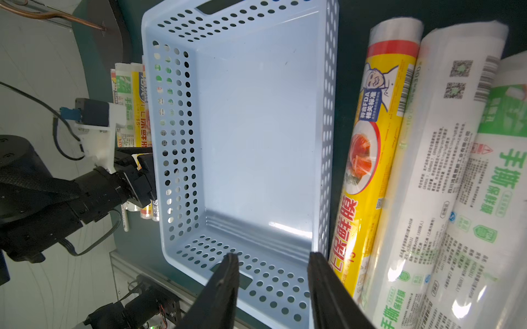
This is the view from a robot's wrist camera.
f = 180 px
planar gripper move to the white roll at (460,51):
Right: 13.2cm, up: 9.5cm.
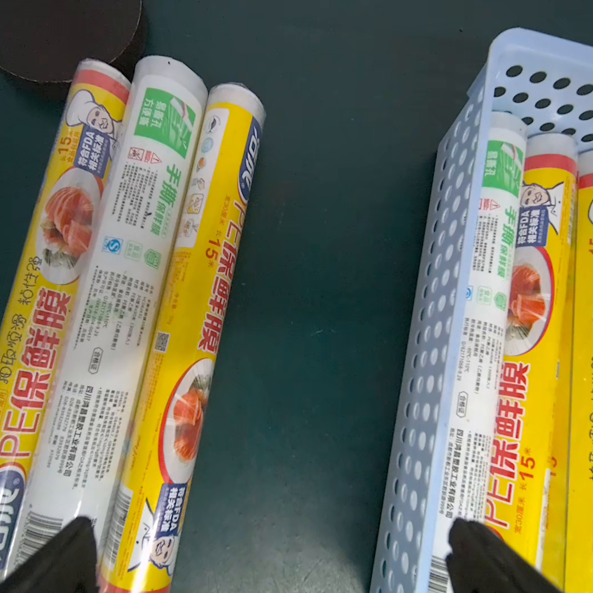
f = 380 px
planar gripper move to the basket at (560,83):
Right: 16.2cm, up: 10.8cm.
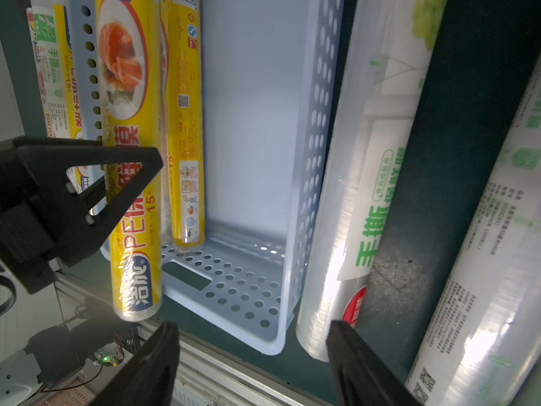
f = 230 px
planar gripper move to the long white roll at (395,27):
Right: 8.0cm, up: 11.3cm.
